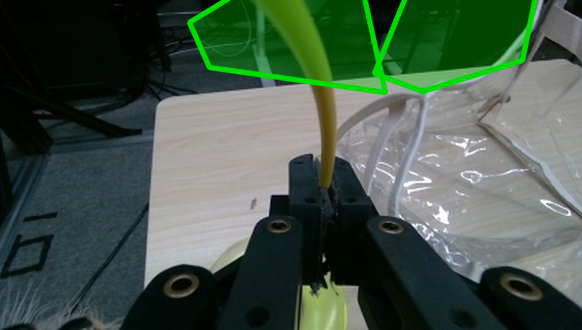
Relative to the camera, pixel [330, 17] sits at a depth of 4 ft.
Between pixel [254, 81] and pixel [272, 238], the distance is 6 ft.
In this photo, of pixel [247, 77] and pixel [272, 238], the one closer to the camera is pixel [272, 238].
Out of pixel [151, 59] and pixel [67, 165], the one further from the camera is pixel [151, 59].
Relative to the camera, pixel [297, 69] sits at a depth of 6 ft.
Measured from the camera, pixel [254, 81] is 6 ft away.
